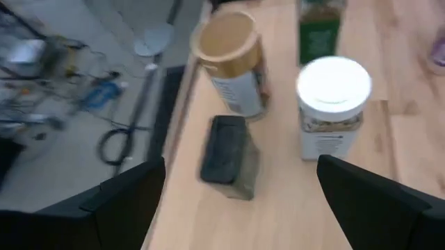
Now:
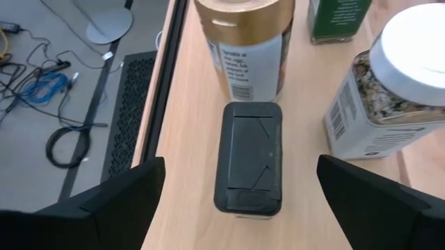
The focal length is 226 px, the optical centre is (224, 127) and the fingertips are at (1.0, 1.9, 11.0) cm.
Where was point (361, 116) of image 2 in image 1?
[301, 127]
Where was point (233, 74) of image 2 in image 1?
[226, 96]
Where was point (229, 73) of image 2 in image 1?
[224, 95]
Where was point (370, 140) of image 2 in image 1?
[313, 144]
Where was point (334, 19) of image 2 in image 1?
[310, 51]
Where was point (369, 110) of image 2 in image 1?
[302, 123]
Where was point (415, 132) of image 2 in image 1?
[339, 138]
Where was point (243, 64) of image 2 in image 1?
[230, 90]
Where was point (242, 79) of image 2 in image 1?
[232, 99]
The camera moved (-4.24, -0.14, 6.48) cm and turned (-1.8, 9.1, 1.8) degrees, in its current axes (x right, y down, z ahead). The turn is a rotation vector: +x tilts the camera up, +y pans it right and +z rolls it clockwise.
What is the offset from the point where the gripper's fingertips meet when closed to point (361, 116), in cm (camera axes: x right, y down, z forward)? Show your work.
Same point in image 1: (301, 127)
Lens distortion: small
Corrected for the turn = (301, 127) rotated by (1.8, -9.1, -1.8) degrees = (263, 118)
Parallax in x = 263 - 361 = -98 px
Pixels from centre = 263 - 224 = 39 px
Depth = (focal length * move right - pixels from centre * move ahead) / parallax = (226 * (-4.24) - 39 * 6.48) / (-98) = (-958.24 - 252.72) / (-98) = -1210.96 / (-98) = 12.4 cm
Right of the camera = (x - centre x) * depth / focal length = (361 - 224) * 12.4 / 226 = 7.5 cm
Down from the camera = (y - centre y) * depth / focal length = (116 - 127) * 12.4 / 226 = -0.6 cm
Offset = (right, down, depth) - fingertips = (7.5, -0.6, 12.4) - (1.0, 1.9, 11.0) = (6.5, -2.5, 1.4) cm
Would closing now pinch that exact spot? no
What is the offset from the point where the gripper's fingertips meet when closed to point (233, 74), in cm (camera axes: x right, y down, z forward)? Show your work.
Same point in image 1: (226, 96)
Lens distortion: small
Corrected for the turn = (226, 96) rotated by (1.8, -9.1, -1.8) degrees = (189, 89)
Parallax in x = 189 - 233 = -44 px
Pixels from centre = 189 - 224 = -35 px
Depth = (focal length * move right - pixels from centre * move ahead) / parallax = (226 * (-4.24) - (-35) * 6.48) / (-44) = (-958.24 - (-226.8)) / (-44) = -731.44 / (-44) = 16.6 cm
Right of the camera = (x - centre x) * depth / focal length = (233 - 224) * 16.6 / 226 = 0.7 cm
Down from the camera = (y - centre y) * depth / focal length = (74 - 127) * 16.6 / 226 = -3.9 cm
Offset = (right, down, depth) - fingertips = (0.7, -3.9, 16.6) - (1.0, 1.9, 11.0) = (-0.3, -5.8, 5.6) cm
Would closing now pinch that exact spot? no
